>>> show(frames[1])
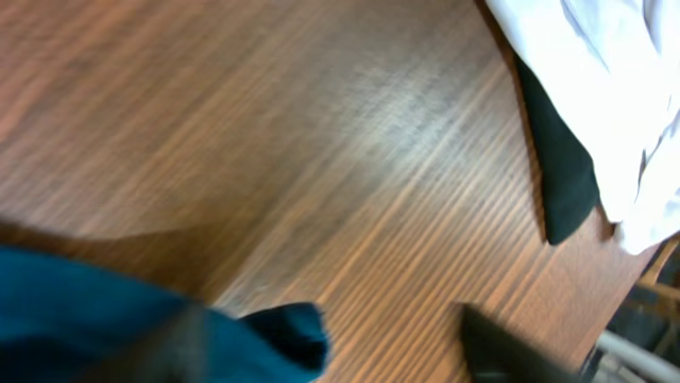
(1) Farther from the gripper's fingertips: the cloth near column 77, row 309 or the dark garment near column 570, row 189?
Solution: the dark garment
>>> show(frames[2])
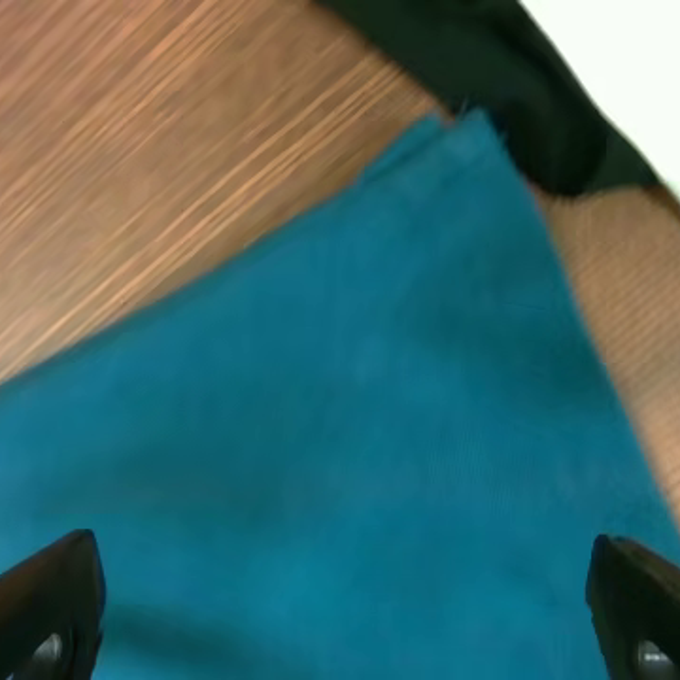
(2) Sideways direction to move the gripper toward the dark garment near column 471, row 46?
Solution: right
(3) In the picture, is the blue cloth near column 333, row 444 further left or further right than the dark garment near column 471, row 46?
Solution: left
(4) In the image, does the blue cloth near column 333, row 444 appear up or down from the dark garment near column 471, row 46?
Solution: down
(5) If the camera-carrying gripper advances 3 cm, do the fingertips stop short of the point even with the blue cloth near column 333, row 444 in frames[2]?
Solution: yes
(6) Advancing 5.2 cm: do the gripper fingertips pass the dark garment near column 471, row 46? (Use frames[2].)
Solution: no
